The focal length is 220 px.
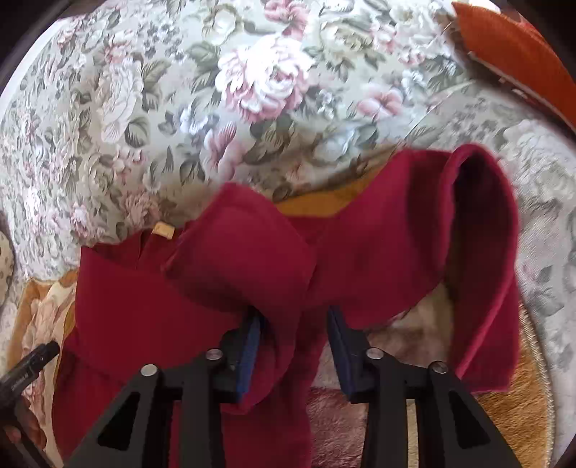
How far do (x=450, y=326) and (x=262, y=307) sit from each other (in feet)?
0.455

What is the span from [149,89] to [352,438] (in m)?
0.428

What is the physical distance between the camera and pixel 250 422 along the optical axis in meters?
0.111

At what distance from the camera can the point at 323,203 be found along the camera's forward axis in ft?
0.841

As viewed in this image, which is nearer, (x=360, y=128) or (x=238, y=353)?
(x=238, y=353)

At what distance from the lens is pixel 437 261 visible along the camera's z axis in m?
0.133

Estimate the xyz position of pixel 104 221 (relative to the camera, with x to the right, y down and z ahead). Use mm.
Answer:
(-310, -58, 272)

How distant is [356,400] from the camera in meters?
0.065

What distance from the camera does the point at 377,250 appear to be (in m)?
0.154

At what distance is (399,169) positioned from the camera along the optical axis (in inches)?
5.87

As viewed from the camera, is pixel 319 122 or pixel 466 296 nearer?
pixel 466 296

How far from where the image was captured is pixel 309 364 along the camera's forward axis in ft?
0.433

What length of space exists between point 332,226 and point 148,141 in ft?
0.875

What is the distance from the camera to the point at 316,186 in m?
0.271

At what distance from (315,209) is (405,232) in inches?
4.78

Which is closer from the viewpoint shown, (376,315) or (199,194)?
(376,315)

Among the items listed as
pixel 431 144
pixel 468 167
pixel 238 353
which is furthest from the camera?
pixel 431 144

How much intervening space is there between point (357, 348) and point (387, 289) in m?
0.082

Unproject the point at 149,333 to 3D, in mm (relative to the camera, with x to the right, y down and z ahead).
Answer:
(-135, 75, 174)

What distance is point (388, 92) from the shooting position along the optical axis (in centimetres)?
19.5

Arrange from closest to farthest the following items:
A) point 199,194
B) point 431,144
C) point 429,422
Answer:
point 429,422 < point 431,144 < point 199,194

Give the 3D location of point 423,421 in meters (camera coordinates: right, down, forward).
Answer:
(0.047, 0.059, 0.051)

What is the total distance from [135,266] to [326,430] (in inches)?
11.74
